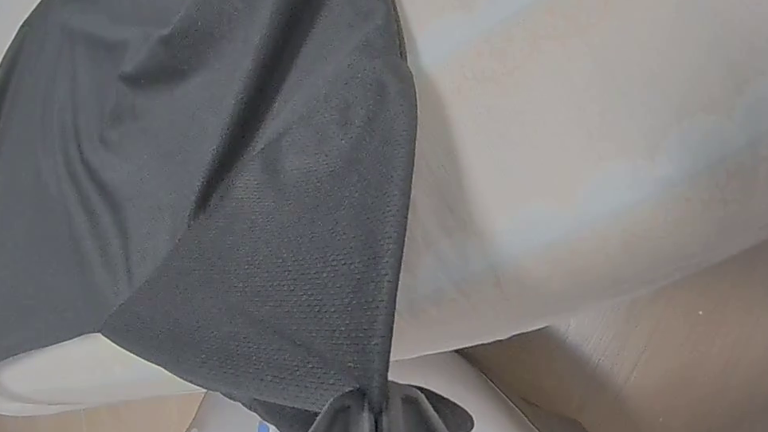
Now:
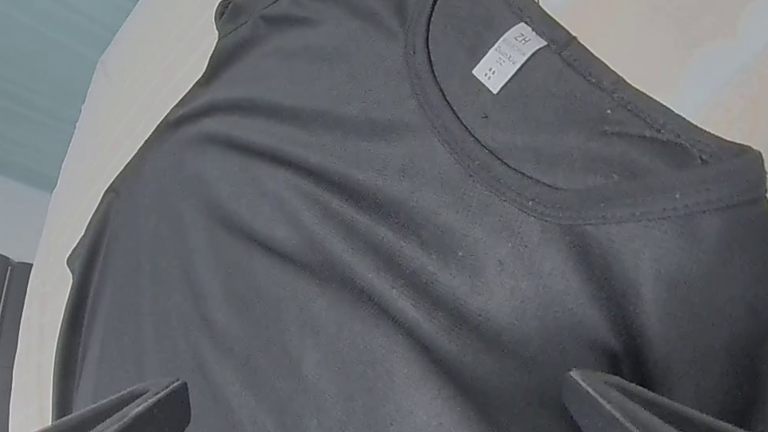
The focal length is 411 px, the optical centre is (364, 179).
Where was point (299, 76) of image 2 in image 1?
out of view
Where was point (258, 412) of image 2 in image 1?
[111, 160]
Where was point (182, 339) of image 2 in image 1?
[67, 128]
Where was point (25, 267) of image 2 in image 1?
out of view
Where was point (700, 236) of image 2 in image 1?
out of view
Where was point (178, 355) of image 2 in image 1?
[64, 140]
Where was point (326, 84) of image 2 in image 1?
out of view
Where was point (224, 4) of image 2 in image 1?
out of view
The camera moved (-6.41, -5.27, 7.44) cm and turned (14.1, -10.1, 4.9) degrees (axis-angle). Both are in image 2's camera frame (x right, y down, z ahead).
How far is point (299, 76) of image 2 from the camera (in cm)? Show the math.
In image 1: out of view, so can't triangulate
Depth ≈ 26.0 cm
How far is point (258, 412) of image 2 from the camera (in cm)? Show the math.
In image 1: (111, 160)
Lens distortion: too large to triangulate
Depth ≈ 18.2 cm
